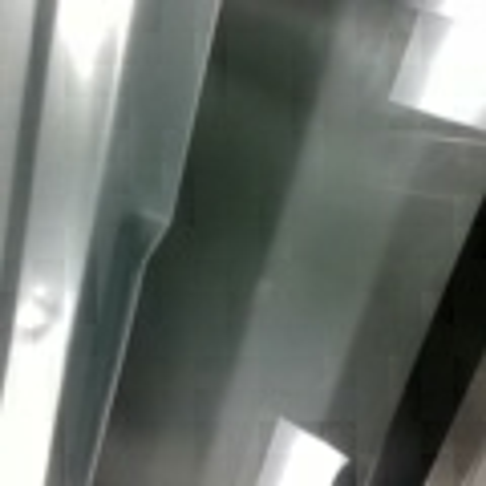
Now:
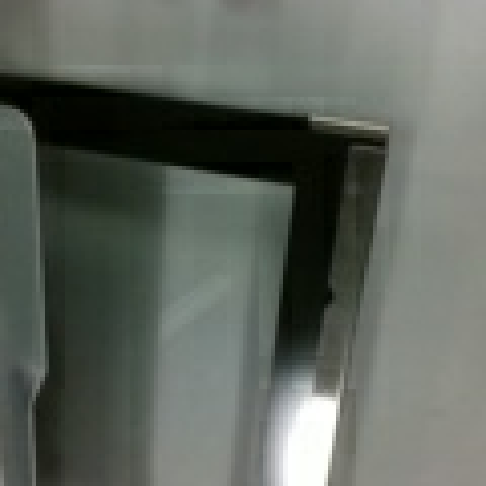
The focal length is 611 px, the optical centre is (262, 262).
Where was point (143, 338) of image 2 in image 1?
[250, 253]
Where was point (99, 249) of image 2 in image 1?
[224, 129]
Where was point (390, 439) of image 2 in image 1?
out of view
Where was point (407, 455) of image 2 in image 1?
out of view
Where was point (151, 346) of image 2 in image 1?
[257, 265]
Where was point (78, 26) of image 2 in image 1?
out of view
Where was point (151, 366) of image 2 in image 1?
[250, 291]
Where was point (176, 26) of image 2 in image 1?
out of view
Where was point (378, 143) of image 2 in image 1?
out of view
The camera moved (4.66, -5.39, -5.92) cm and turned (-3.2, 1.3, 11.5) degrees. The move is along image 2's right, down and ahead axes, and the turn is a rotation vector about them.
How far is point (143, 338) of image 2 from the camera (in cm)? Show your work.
In image 1: (250, 253)
Lens distortion: small
Without the rotation = (250, 253) rotated by (3.2, -1.3, -11.5) degrees = (231, 223)
Parallax in y = 223 - 338 = -115 px
Pixels from centre = 223 - 262 = -39 px
Depth = (focal length * move down - pixels from centre * move ahead) / parallax = (611 * (-5.39) - (-39) * (-5.92)) / (-115) = (-3293.29 - 230.88) / (-115) = -3524.17 / (-115) = 30.6 cm
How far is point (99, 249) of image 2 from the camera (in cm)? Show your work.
In image 1: (224, 129)
Lens distortion: small
Without the rotation = (224, 129) rotated by (3.2, -1.3, -11.5) degrees = (180, 105)
Parallax in y = 105 - 249 = -144 px
Pixels from centre = 105 - 262 = -157 px
Depth = (focal length * move down - pixels from centre * move ahead) / parallax = (611 * (-5.39) - (-157) * (-5.92)) / (-144) = (-3293.29 - 929.44) / (-144) = -4222.73 / (-144) = 29.3 cm
